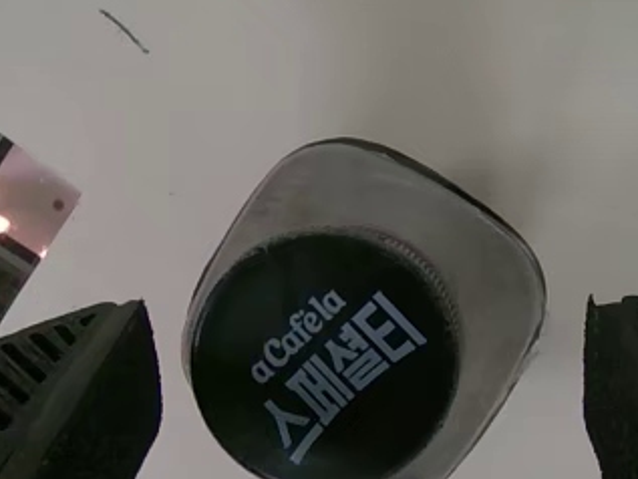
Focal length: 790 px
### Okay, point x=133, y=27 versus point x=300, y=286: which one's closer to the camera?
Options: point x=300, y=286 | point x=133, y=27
point x=300, y=286

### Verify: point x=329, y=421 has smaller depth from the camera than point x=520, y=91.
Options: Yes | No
Yes

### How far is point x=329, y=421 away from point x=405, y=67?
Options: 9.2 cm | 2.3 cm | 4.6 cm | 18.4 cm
18.4 cm

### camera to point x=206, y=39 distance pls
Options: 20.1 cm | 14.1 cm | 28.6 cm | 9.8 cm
28.6 cm

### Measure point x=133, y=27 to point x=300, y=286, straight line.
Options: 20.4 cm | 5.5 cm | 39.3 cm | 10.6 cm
20.4 cm

